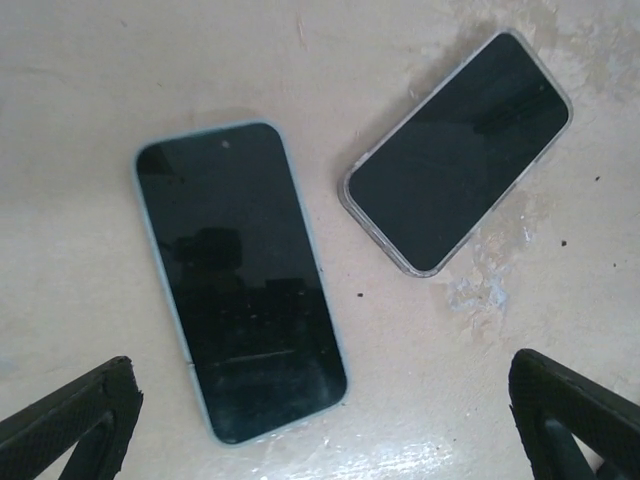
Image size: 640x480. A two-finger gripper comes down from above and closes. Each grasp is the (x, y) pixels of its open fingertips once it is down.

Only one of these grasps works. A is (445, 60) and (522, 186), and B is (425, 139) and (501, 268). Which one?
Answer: A

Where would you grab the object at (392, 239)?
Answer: [[411, 90], [504, 206]]

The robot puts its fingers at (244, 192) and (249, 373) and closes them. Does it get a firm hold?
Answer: No

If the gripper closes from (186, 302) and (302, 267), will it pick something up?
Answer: No

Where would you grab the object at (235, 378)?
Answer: [[153, 310], [329, 256]]

